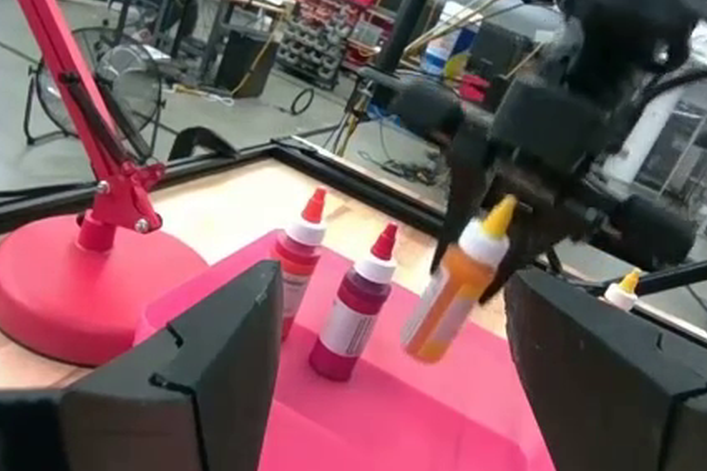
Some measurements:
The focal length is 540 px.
Question: How far from the camera would you say the orange-capped food coloring bottle is, in millimetres? Say it as you would aloud.
Answer: Three hundred twenty-eight millimetres

Question: 50 millimetres of clearance, enough for the orange-capped food coloring bottle? Reply YES or NO.
Answer: YES

